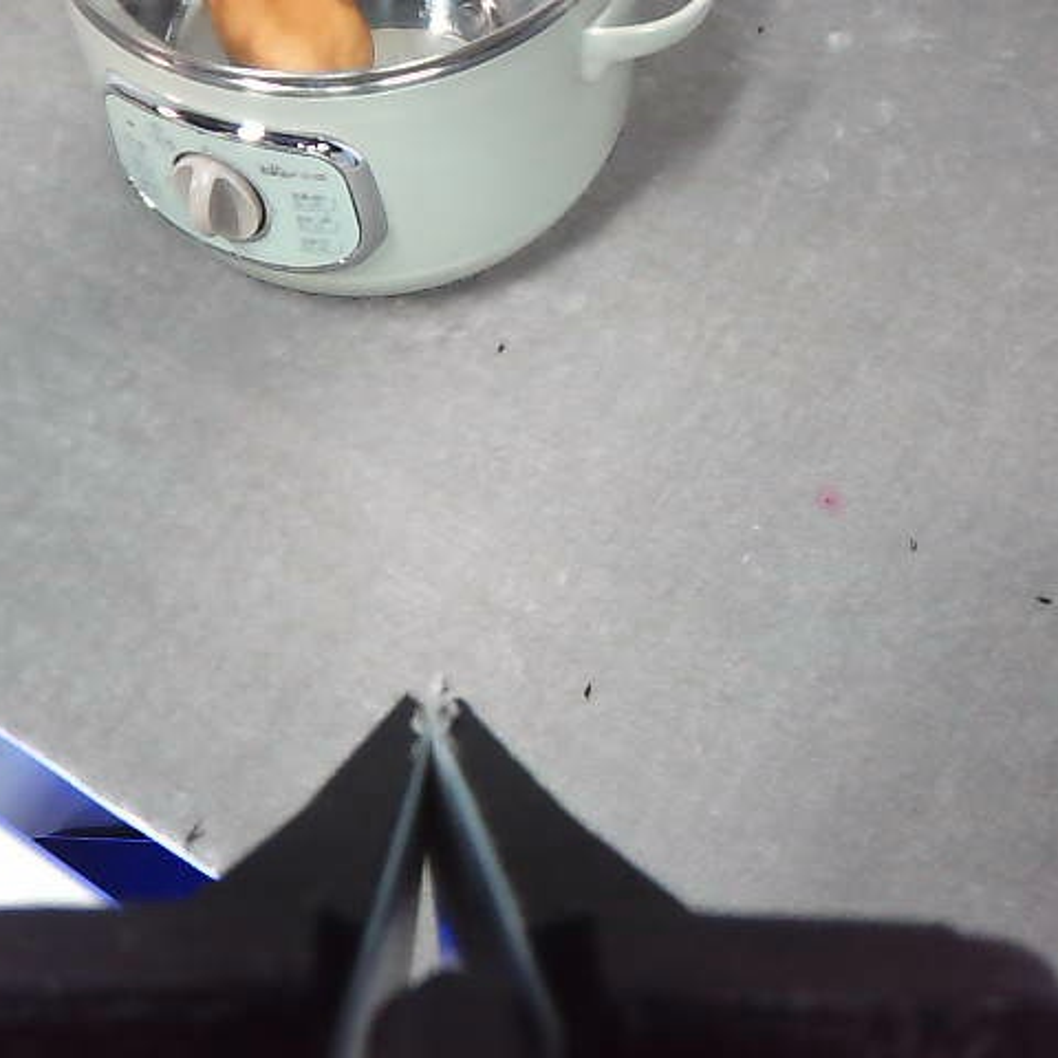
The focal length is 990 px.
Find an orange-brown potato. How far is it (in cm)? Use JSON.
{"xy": [270, 34], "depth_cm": 40.8}
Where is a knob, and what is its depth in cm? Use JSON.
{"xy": [219, 197], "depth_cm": 38.8}
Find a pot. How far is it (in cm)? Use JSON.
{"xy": [402, 175], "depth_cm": 38.2}
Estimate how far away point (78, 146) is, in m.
0.520
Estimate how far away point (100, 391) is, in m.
0.462
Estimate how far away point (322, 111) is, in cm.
35.5
